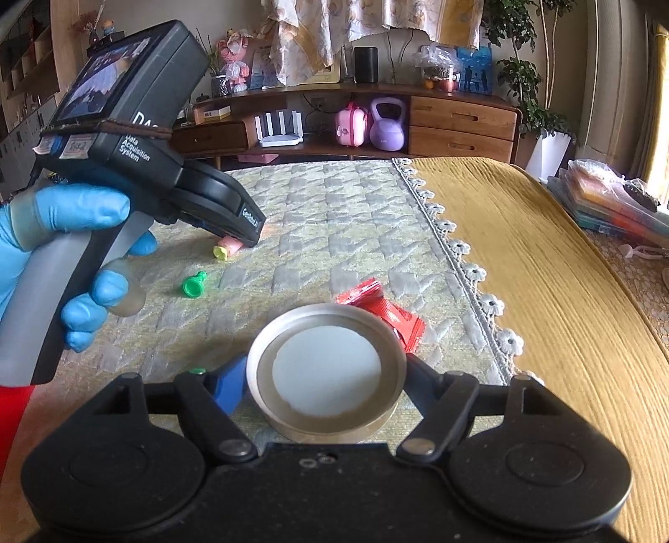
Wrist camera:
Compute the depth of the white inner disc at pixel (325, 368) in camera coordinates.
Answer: 0.131 m
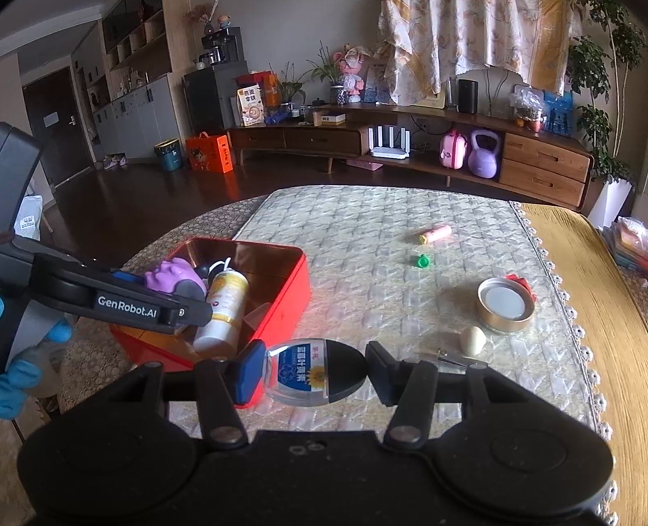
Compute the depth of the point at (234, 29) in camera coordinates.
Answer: 1.903 m
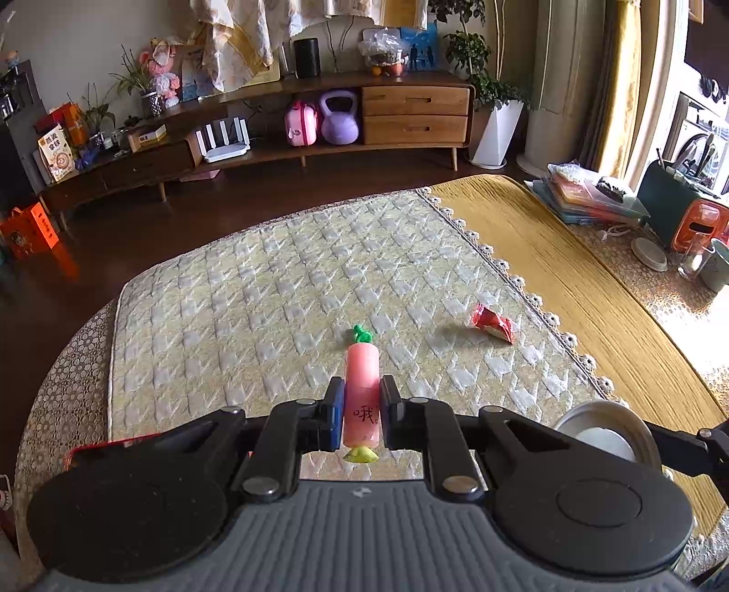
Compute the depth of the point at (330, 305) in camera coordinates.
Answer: 0.395 m
